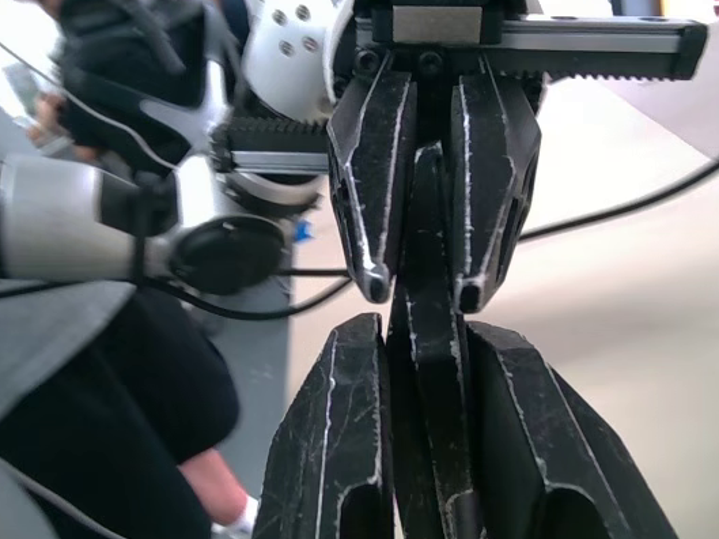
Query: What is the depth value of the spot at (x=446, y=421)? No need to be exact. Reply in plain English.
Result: Its depth is about 8 centimetres.
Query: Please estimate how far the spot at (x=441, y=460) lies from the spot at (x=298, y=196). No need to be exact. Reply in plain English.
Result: approx 21 centimetres
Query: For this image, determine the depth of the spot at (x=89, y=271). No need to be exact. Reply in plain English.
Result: Roughly 29 centimetres.
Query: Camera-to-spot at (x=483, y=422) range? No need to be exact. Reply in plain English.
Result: Somewhere near 8 centimetres.
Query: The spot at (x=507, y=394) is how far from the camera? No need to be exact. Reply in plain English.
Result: That's 7 centimetres.
